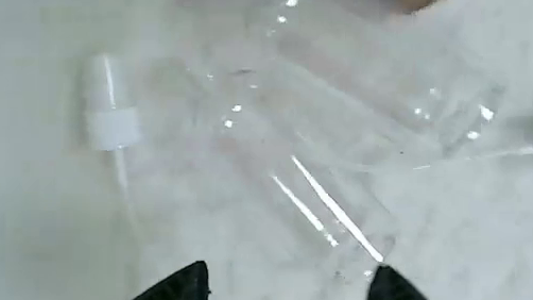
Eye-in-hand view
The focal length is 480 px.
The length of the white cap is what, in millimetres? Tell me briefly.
The longest side of the white cap is approximately 40 millimetres.
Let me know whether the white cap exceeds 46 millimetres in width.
nope
